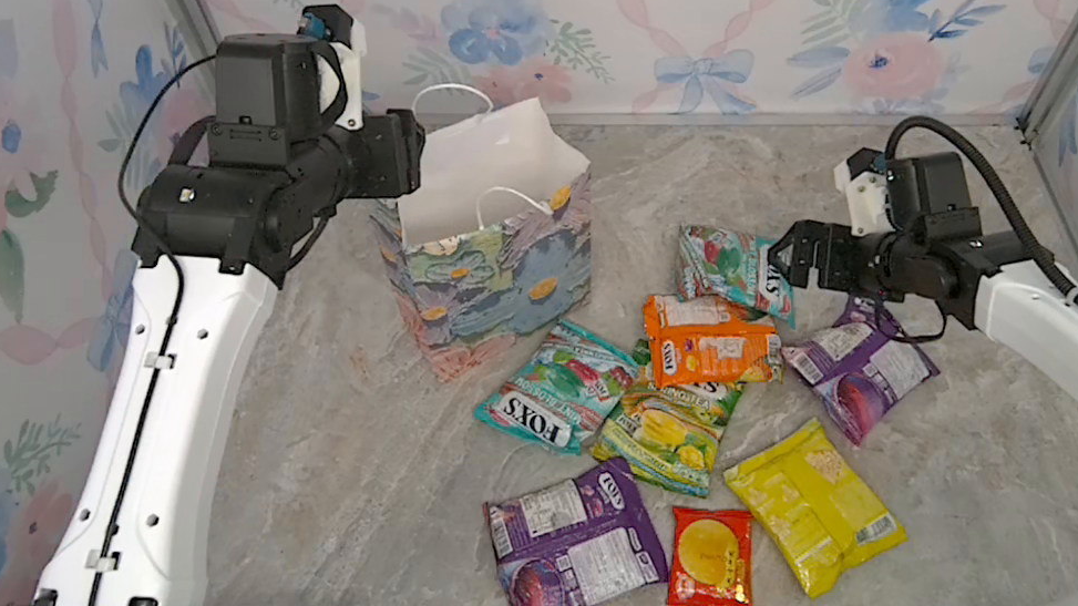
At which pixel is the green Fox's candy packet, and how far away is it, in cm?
(565, 397), 91.4 cm
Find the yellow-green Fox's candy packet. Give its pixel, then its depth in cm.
(668, 437), 88.9 cm
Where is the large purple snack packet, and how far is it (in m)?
(568, 546), 0.820 m
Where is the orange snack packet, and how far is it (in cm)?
(717, 341), 95.8 cm
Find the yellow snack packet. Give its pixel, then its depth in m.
(830, 519), 0.839 m
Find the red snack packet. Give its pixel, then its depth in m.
(711, 550), 0.835 m
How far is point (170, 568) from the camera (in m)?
0.40
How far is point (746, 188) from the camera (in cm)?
115.5
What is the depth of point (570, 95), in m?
1.24
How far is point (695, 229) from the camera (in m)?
1.07
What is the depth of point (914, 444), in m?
0.92
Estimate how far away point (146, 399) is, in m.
0.42
